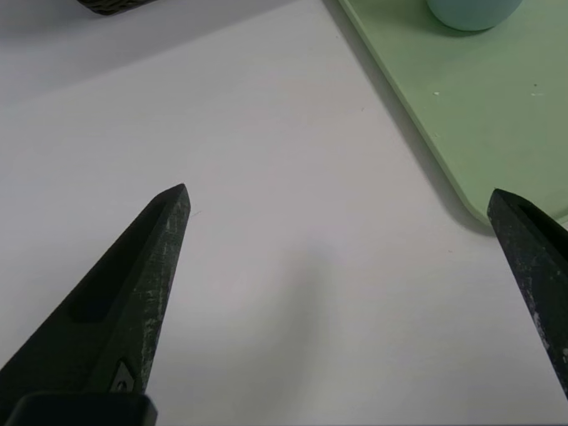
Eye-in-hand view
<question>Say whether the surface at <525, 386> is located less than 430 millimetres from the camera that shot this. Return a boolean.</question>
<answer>True</answer>
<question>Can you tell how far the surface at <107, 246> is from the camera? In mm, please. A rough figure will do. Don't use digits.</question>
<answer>Two hundred forty-three millimetres.</answer>
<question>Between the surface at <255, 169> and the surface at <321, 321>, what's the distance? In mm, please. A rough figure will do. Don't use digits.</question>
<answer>Ninety-nine millimetres.</answer>
